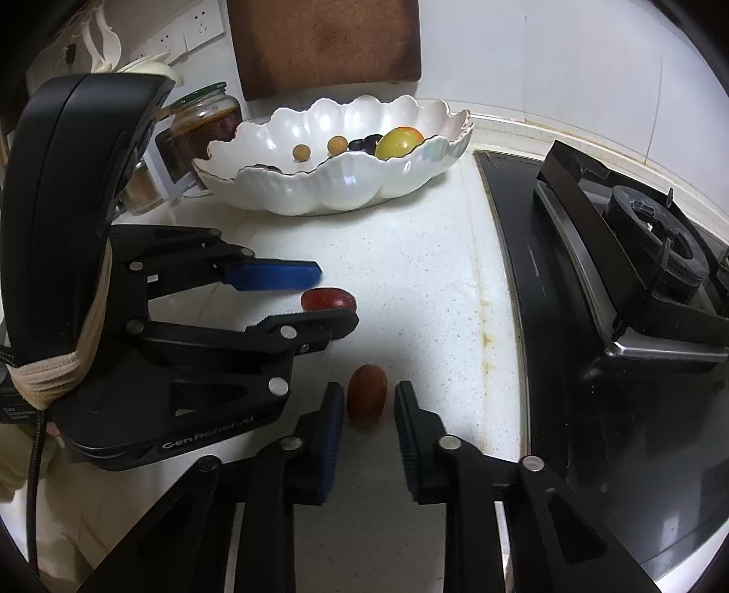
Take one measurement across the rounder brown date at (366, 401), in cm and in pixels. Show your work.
Real span: about 2.9 cm
Opposite edges: (365, 428), (369, 364)
Apparent span = sqrt((369 - 365)^2 + (428 - 364)^2) = 64 px
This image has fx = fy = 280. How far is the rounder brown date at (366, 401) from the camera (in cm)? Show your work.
Distance = focal length * real span / apparent span = 280 * 2.9 / 64 = 12.7 cm
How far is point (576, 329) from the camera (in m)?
0.13
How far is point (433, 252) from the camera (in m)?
0.19
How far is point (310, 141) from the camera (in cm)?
32.2
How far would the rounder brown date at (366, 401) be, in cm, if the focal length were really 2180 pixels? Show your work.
Distance = focal length * real span / apparent span = 2180 * 2.9 / 64 = 98.8 cm
